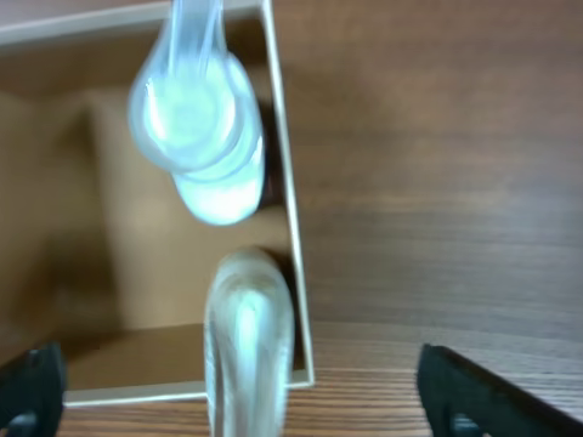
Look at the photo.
the spot at <204, 50> or the spot at <283, 149> in front ... The spot at <204, 50>
the spot at <117, 57> camera distance ... 8.3 inches
the spot at <481, 49>/the spot at <94, 50> farther from lens ... The spot at <481, 49>
depth reading for the spot at <360, 182> ... 11.3 inches
the spot at <283, 149> ↔ the spot at <204, 50> distance ... 3.1 inches
